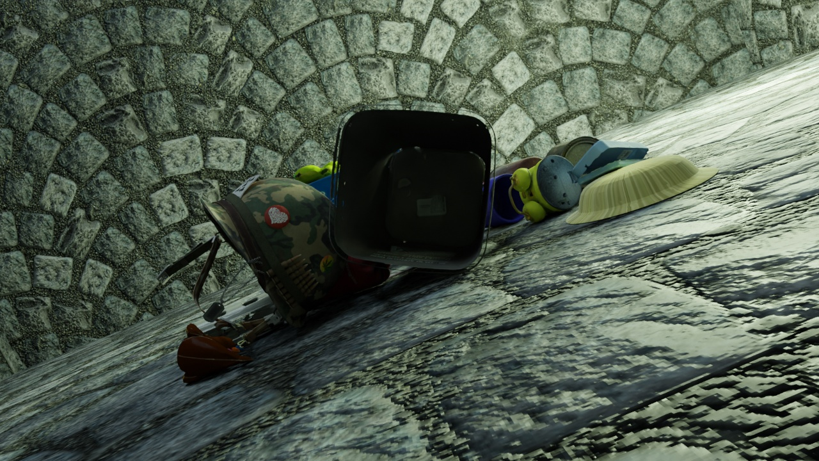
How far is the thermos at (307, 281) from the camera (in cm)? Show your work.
Edges: (265, 285), (390, 270)
True span across the line of sight ~ 19.5 cm
Span in pixels = sqrt((390 - 265)**2 + (285 - 270)**2) = 126 px
Focal length ~ 590 px
Distance from the camera = focal length * true span / span in pixels = 590 * 19.5 / 126 = 91.3 cm
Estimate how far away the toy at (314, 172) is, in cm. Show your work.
Edges: (294, 176), (333, 169)
True span across the line of sight ~ 7.9 cm
Span in pixels = sqrt((333 - 294)**2 + (176 - 169)**2) = 40 px
Distance from the camera = focal length * true span / span in pixels = 590 * 7.9 / 40 = 116.5 cm
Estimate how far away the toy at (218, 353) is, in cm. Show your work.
Edges: (176, 358), (251, 358)
True span across the line of sight ~ 9.1 cm
Span in pixels = 251 - 176 = 75 px
Distance from the camera = focal length * true span / span in pixels = 590 * 9.1 / 75 = 71.6 cm
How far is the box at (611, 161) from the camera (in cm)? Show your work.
Edges: (572, 179), (645, 145)
True span across the line of sight ~ 11.7 cm
Span in pixels = sqrt((645 - 572)**2 + (179 - 145)**2) = 81 px
Distance from the camera = focal length * true span / span in pixels = 590 * 11.7 / 81 = 85.2 cm
